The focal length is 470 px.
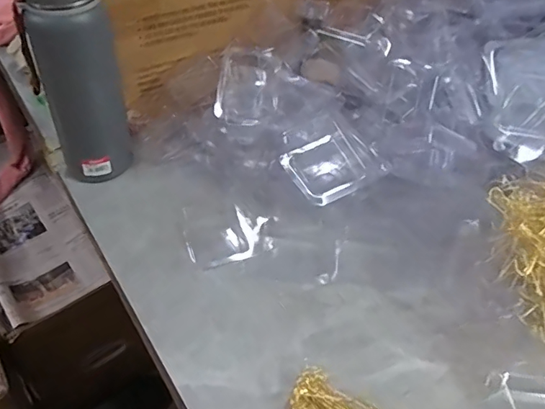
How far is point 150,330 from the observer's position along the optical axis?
0.46 m

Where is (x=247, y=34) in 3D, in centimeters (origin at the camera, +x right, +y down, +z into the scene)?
(-3.6, -23.5, 62.9)

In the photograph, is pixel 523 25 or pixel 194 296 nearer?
pixel 194 296

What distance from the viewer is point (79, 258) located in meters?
0.92

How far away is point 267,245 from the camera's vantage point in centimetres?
51.5

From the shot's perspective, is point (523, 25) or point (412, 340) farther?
point (523, 25)

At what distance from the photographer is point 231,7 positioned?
596mm

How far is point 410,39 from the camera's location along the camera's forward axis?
59.0cm

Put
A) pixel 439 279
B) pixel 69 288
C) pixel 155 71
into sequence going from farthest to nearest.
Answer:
pixel 69 288 → pixel 155 71 → pixel 439 279

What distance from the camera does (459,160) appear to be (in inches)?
19.22

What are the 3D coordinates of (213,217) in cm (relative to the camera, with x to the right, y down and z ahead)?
(-6.8, 1.3, 53.5)

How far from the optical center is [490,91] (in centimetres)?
54.5

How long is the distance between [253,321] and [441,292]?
0.18 m

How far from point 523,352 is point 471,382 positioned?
2.14 inches

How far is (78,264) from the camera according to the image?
2.984 feet

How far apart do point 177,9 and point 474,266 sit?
43.5 cm

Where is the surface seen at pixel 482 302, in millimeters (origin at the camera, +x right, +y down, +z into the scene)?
(185, 84, 464)

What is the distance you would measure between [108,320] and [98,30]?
2.083ft

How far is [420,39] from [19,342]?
784mm

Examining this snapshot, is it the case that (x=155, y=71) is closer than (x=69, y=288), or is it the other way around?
(x=155, y=71)

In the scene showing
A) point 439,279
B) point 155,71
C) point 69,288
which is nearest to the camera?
point 439,279

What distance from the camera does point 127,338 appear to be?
3.369 feet

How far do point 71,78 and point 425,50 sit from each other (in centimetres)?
42.2
